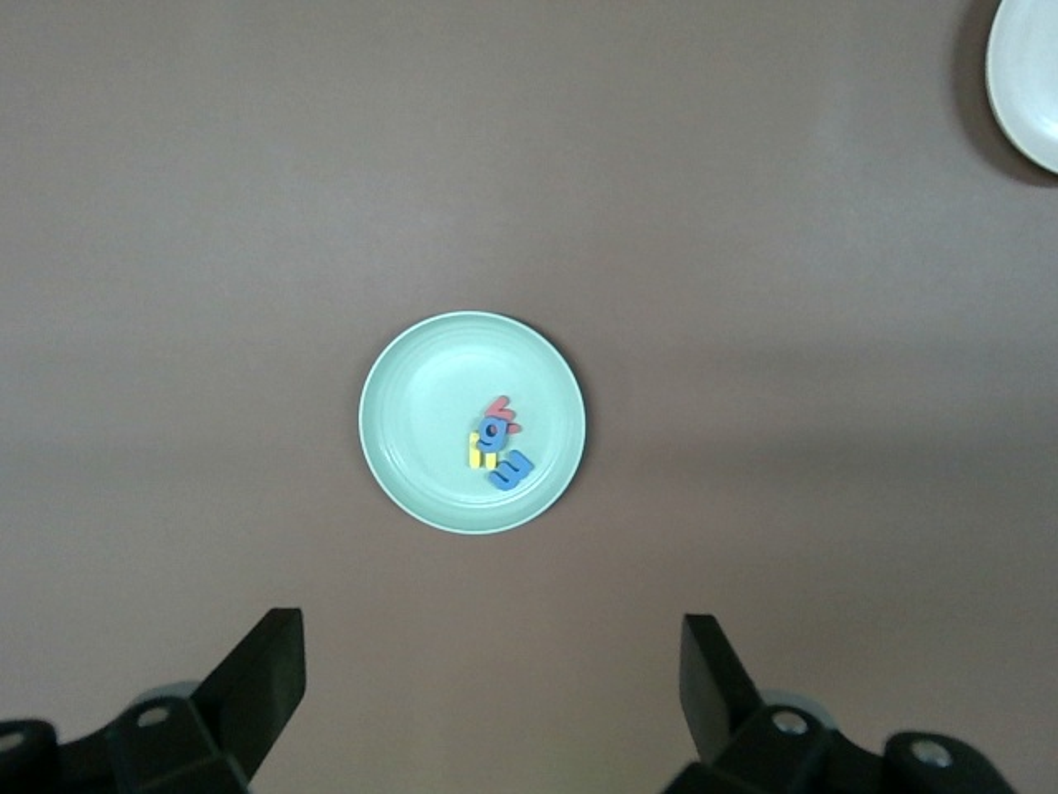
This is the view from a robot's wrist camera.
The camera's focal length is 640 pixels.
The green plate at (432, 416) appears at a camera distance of 0.585m.
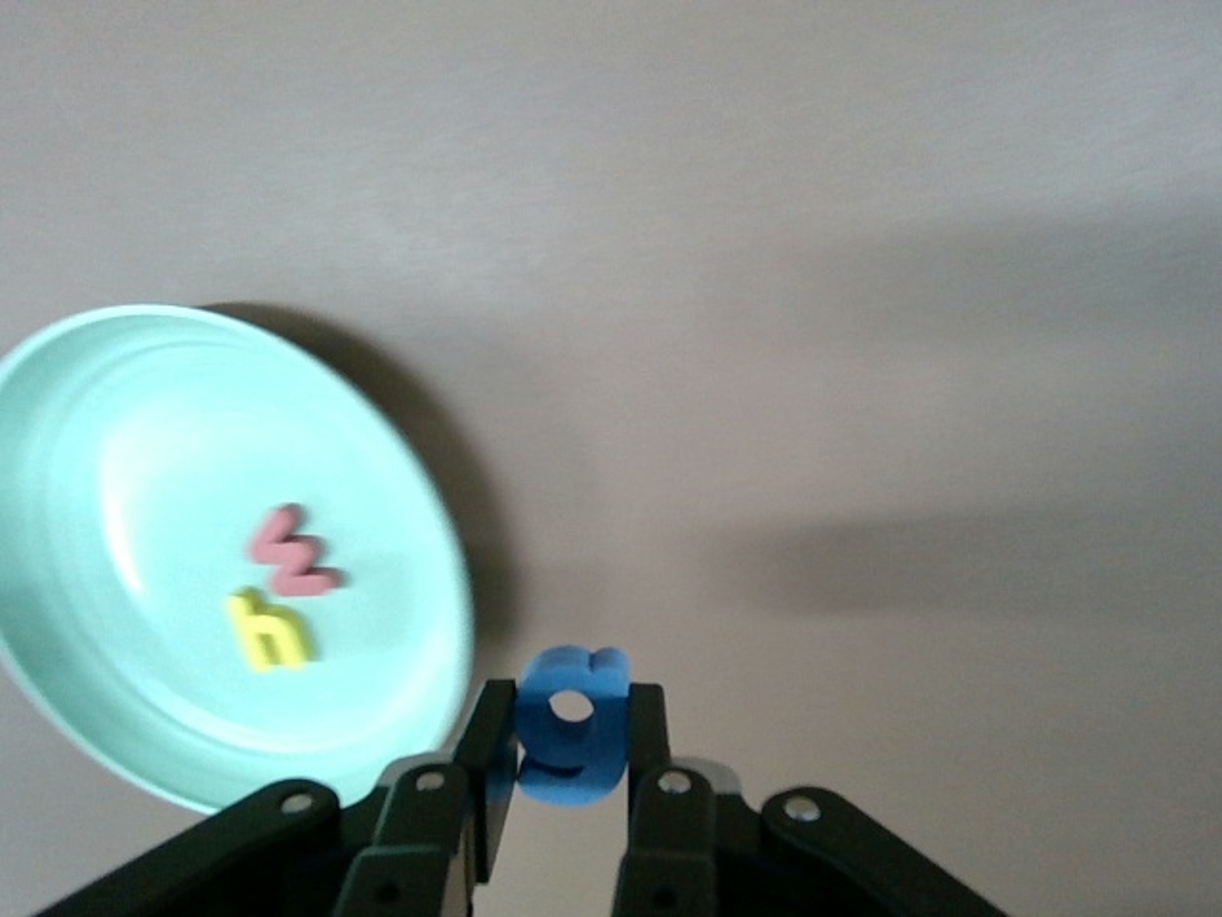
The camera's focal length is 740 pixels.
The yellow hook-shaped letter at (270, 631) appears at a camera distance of 0.279m.
